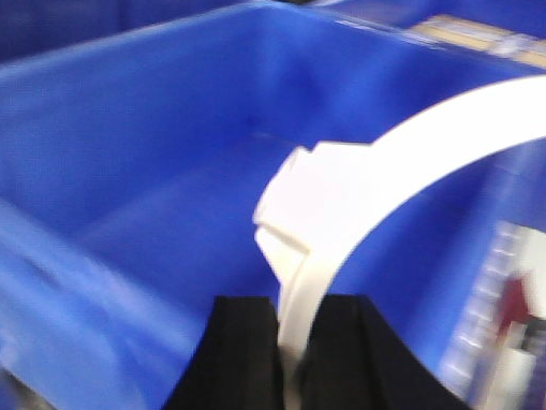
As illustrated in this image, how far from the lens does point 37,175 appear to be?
40.5cm

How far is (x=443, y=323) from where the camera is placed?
0.764 ft

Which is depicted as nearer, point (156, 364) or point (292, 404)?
point (292, 404)

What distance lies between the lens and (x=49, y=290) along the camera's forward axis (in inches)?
9.66

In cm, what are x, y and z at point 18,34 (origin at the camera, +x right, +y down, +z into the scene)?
(-28.3, -19.0, 60.1)

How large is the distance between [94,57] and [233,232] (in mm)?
193

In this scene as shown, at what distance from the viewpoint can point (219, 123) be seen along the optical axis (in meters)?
0.59

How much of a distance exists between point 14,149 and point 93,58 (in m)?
0.09

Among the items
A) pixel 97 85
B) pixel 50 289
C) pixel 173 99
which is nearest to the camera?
pixel 50 289

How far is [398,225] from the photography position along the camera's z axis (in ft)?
1.73

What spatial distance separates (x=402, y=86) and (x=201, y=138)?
221 mm

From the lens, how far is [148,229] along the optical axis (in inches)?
19.41

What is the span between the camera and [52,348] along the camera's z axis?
0.29 metres

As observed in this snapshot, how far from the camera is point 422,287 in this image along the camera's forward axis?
0.47 meters

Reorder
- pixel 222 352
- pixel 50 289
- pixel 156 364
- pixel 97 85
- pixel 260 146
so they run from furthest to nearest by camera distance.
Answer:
pixel 260 146, pixel 97 85, pixel 50 289, pixel 156 364, pixel 222 352

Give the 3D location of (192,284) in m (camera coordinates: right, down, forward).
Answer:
(-0.067, 0.067, 0.449)

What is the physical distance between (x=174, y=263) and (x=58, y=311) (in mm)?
217

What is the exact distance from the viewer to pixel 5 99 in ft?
1.19

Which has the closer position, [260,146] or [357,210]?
[357,210]

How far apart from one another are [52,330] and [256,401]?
220 mm

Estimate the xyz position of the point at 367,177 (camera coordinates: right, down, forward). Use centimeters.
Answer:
(1.9, -0.6, 10.9)

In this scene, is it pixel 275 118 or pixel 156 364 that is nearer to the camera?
pixel 156 364

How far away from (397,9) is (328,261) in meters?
0.81
